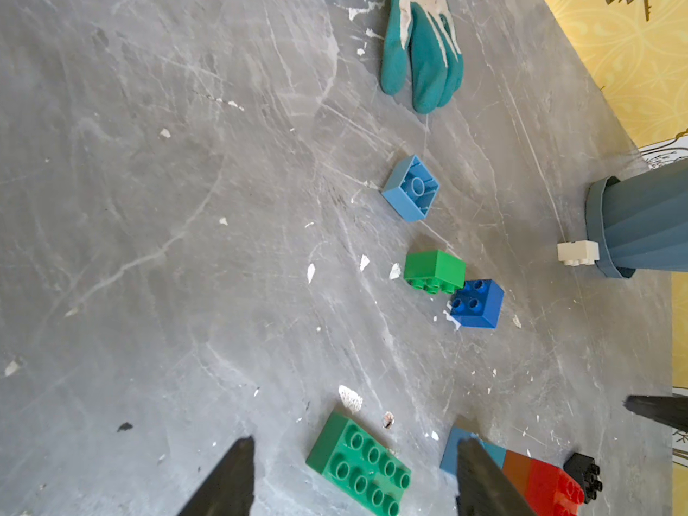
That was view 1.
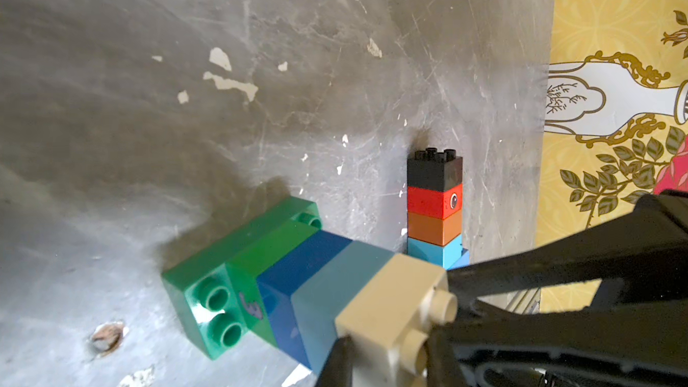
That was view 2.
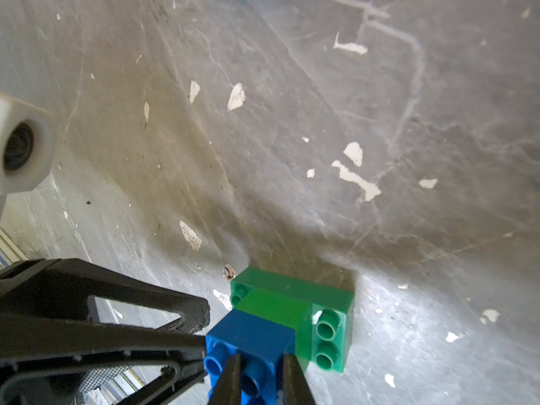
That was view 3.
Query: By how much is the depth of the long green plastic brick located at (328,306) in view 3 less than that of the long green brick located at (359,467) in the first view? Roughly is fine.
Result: 4 inches
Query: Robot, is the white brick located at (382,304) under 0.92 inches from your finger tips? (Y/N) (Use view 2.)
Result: Y
